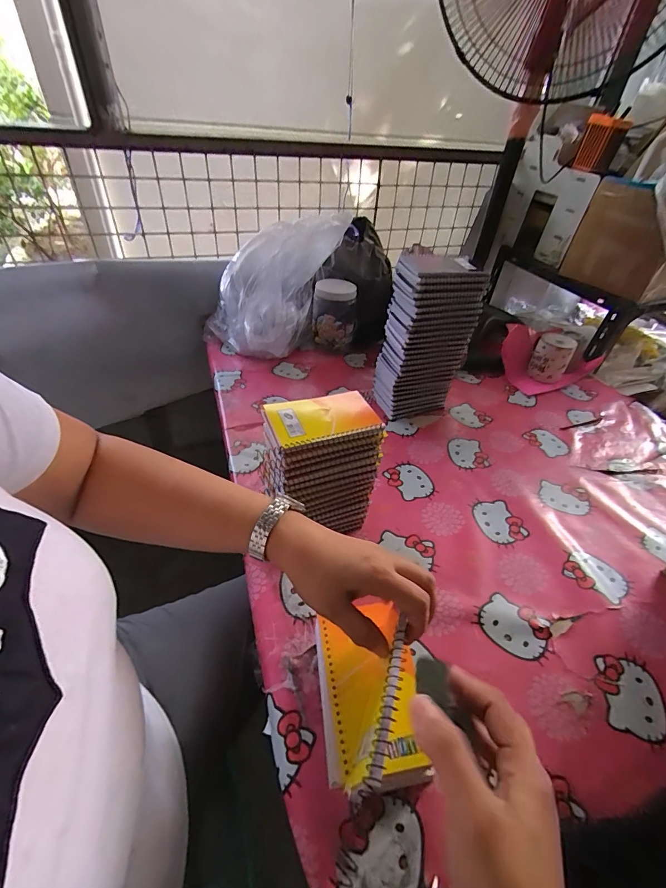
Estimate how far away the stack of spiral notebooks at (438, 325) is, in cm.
74.1
